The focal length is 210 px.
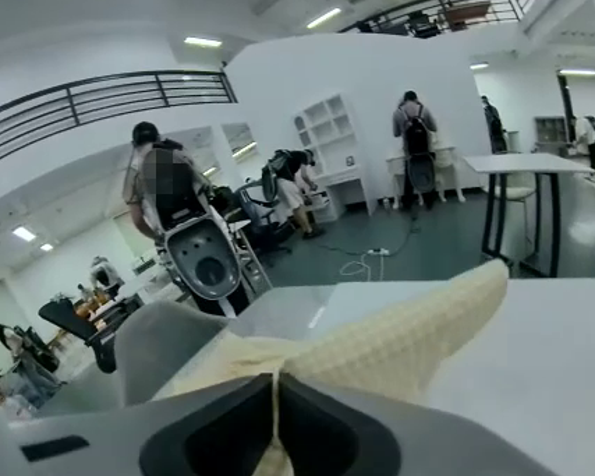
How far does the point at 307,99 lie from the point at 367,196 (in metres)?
1.990

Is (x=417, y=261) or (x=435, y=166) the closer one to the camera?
(x=417, y=261)

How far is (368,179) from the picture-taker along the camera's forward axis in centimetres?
348.6

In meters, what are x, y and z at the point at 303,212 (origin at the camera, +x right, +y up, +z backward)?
(0.084, 0.373, -3.150)

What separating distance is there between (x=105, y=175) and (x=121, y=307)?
124.05 inches

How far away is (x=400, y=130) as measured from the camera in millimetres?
2519

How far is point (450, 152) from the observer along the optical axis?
254.7 cm

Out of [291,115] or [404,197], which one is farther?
[291,115]

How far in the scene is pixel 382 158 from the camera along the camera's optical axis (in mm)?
3351

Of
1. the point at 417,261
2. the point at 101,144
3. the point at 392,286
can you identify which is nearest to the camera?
the point at 392,286

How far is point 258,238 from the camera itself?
2.767m

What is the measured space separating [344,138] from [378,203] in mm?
1232

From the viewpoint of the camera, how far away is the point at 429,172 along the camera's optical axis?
2.467 meters

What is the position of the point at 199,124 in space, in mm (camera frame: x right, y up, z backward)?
(-1741, 2152, -3521)

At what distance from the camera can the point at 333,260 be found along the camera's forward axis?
2360mm

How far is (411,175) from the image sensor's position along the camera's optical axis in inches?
101.87

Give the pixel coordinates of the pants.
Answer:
[414,334]

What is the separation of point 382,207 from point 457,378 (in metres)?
3.611
